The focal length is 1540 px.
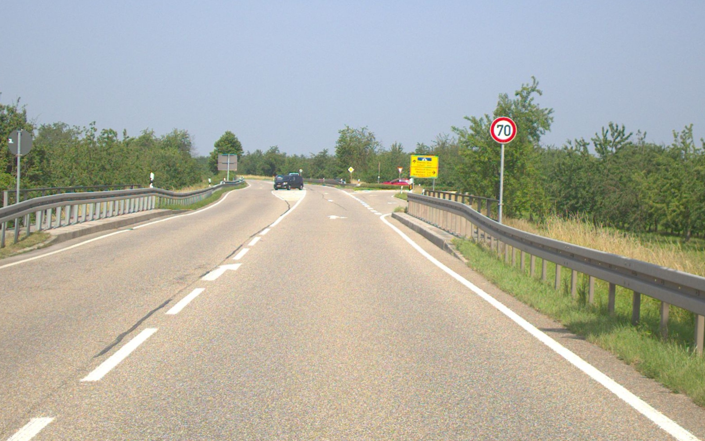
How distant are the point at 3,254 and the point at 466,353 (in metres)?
16.9

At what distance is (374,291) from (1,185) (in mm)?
46272

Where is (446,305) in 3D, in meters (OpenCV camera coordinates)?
(1.16, 1.04, 19.06)

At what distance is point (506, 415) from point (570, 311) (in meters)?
7.33

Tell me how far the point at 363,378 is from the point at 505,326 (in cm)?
465

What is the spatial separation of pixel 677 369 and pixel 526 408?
2026mm

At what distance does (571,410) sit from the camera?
10.4 metres

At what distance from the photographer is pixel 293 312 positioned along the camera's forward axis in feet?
58.2

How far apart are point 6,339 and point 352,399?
4.75m

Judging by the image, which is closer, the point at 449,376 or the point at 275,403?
the point at 275,403

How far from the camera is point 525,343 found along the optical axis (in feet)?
47.8

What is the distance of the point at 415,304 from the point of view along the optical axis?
19.0 meters

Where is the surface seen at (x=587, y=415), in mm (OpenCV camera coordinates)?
(1535, 1266, 10102)

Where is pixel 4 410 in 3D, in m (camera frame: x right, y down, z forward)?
(-2.25, 1.22, 9.95)

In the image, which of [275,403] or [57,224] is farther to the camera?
[57,224]

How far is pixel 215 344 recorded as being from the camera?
46.8 ft

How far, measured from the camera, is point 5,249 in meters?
30.0

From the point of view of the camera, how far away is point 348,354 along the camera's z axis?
531 inches

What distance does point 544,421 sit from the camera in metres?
9.91

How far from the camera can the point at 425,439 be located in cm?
908

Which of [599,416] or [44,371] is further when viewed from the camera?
[44,371]

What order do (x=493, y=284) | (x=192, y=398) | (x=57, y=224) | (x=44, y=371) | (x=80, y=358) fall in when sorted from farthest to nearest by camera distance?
(x=57, y=224), (x=493, y=284), (x=80, y=358), (x=44, y=371), (x=192, y=398)

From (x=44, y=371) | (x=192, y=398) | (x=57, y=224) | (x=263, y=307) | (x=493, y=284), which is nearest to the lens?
(x=192, y=398)
